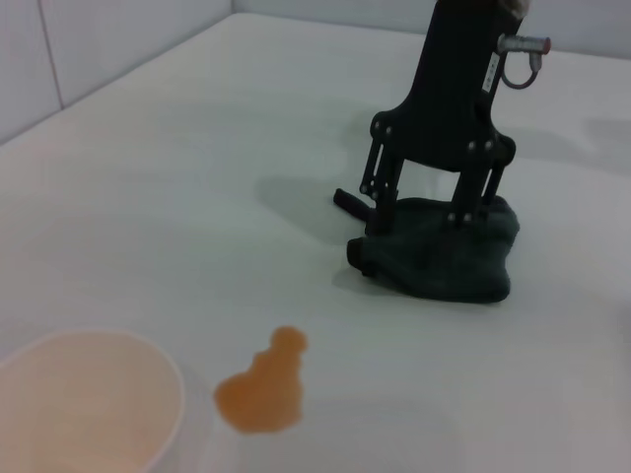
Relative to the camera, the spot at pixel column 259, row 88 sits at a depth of 648 millimetres.
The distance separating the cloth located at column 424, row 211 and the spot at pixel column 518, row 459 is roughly 189 millimetres.
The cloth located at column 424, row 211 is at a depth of 427 millimetres.
